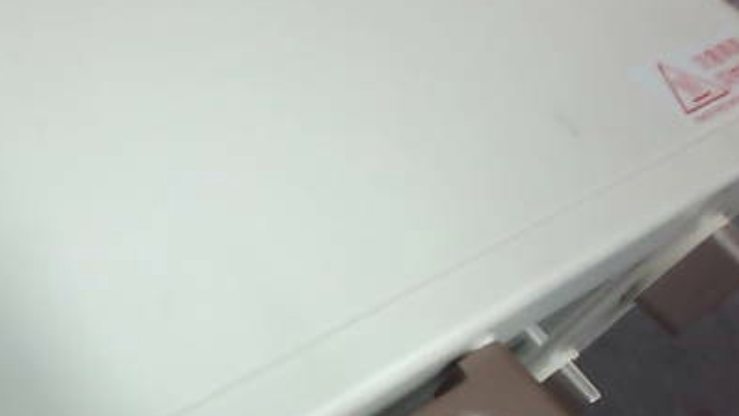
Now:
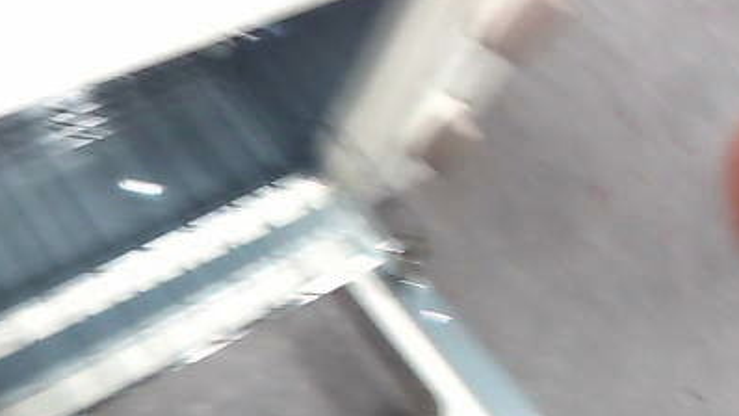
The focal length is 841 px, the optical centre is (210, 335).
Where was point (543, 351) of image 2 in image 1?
out of view
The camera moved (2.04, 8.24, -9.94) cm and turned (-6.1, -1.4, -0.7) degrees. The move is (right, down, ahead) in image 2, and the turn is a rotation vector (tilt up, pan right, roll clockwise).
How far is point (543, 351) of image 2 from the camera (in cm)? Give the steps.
Same point in image 1: out of view, so can't triangulate
Depth by eye ≈ 46.6 cm
